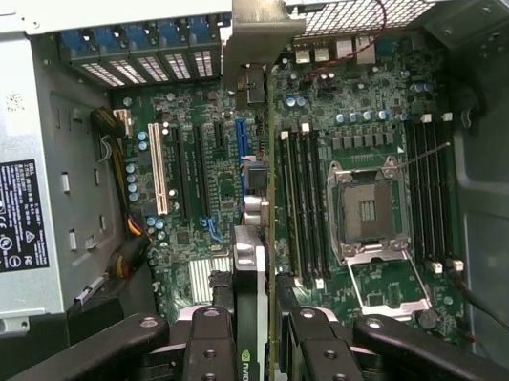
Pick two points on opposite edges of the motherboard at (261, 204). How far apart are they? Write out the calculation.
Physical size ≈ 30.8 cm
Endpoints: (143, 217), (454, 185)
Size in pixels = √((454 − 143)² + (217 − 185)²) = 313 px
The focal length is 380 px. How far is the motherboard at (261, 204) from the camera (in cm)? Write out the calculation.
Distance = focal length × physical size ÷ size in pixels = 380 × 30.8 ÷ 313 = 37.4 cm
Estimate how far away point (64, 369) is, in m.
0.081
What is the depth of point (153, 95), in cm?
36.3
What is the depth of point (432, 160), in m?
0.368
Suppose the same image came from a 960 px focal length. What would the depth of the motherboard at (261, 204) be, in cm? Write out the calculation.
Distance = focal length × physical size ÷ size in pixels = 960 × 30.8 ÷ 313 = 94.5 cm
